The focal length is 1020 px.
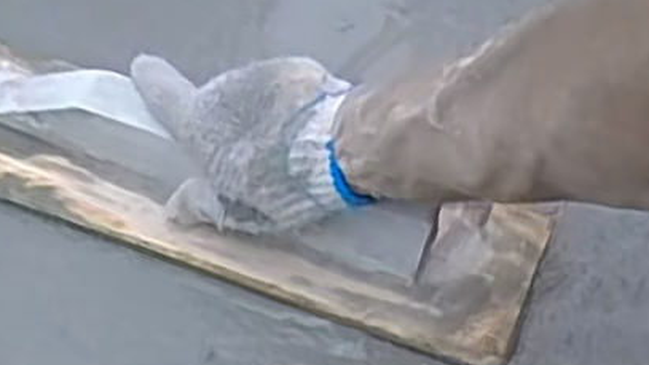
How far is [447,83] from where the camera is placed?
0.485 meters

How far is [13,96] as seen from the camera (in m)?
0.672

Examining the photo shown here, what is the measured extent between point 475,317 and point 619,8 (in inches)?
9.34

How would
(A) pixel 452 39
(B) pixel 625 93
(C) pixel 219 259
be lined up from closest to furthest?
(B) pixel 625 93, (C) pixel 219 259, (A) pixel 452 39

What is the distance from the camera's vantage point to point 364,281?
61.0cm

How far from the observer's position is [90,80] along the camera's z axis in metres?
0.642

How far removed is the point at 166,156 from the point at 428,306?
0.594 ft

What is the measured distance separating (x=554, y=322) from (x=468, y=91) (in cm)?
20.8

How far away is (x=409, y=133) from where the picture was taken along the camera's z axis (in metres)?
0.484

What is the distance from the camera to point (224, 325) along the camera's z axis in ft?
1.975

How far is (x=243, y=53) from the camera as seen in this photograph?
0.779 meters

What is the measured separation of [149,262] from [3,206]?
10.0 cm

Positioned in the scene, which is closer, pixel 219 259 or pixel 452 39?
pixel 219 259

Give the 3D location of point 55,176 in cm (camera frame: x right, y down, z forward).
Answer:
(-17.1, -0.3, 65.6)

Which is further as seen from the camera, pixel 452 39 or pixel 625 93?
pixel 452 39

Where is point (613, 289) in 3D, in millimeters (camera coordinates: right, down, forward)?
(181, 67, 630)

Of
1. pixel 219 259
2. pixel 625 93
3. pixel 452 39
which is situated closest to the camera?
pixel 625 93

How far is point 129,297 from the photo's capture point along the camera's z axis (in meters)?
0.612

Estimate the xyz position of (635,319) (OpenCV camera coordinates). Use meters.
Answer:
(0.191, 0.084, 0.616)

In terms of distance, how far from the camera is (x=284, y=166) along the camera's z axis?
1.762 ft

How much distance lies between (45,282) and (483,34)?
37.2 cm

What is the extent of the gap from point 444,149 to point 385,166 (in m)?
0.031
